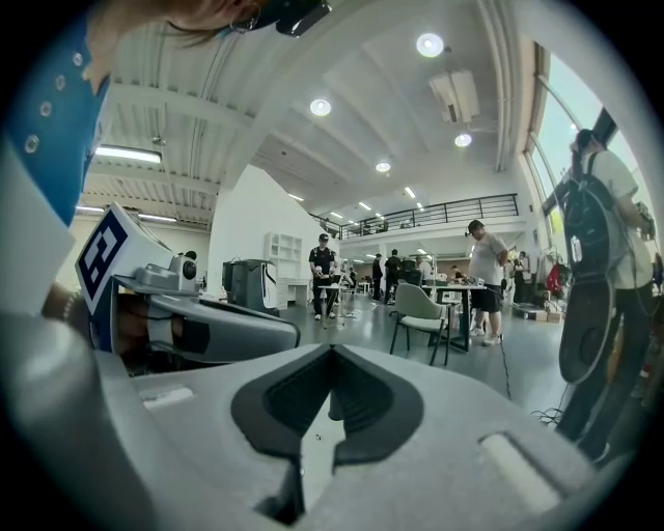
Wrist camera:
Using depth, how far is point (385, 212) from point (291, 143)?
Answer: 5.19 meters.
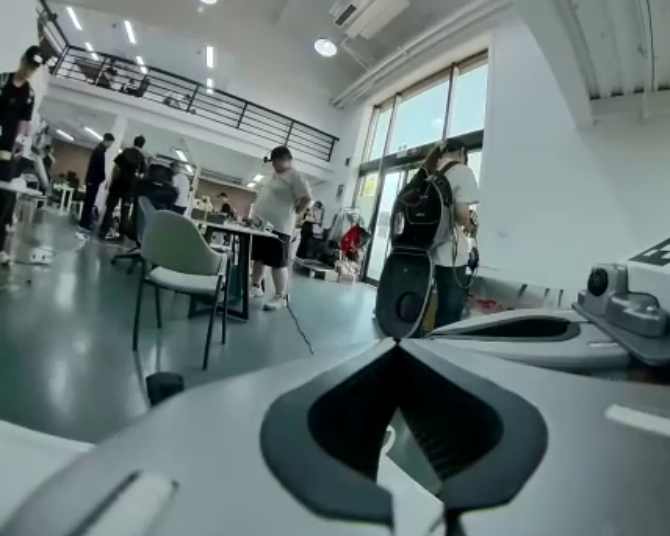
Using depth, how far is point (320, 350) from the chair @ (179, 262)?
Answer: 1.12 meters.
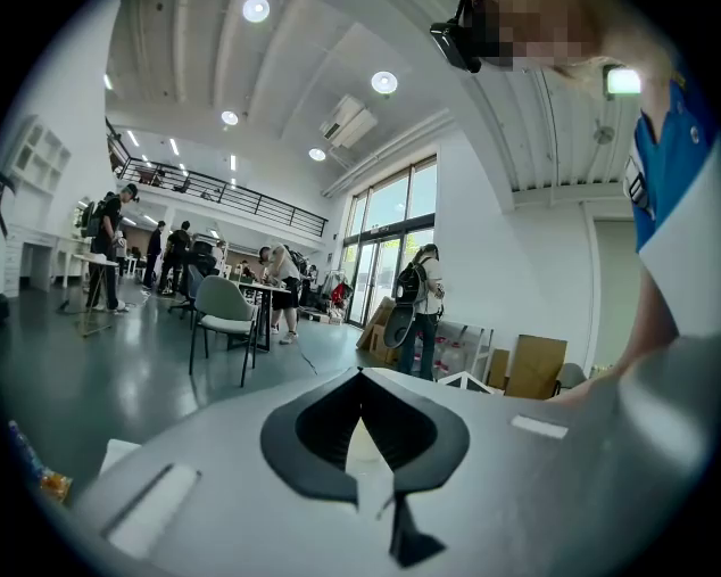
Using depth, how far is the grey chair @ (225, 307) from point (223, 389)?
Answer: 0.61 meters.
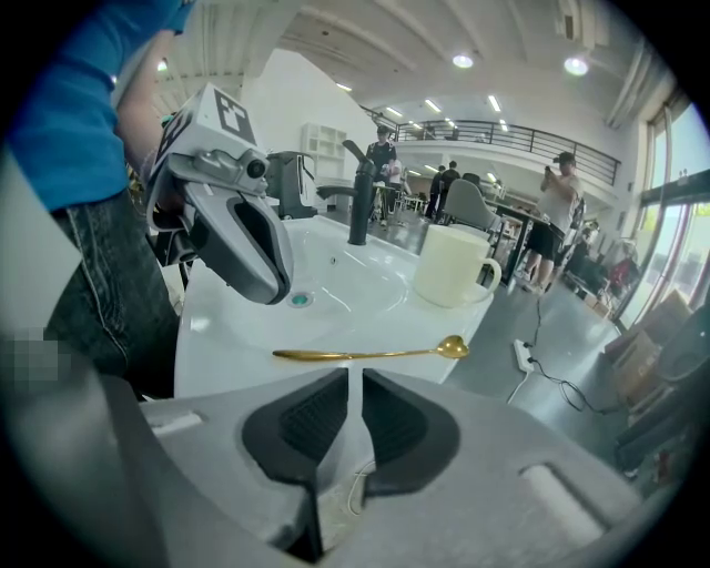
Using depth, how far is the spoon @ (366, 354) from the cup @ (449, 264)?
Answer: 0.13 meters.
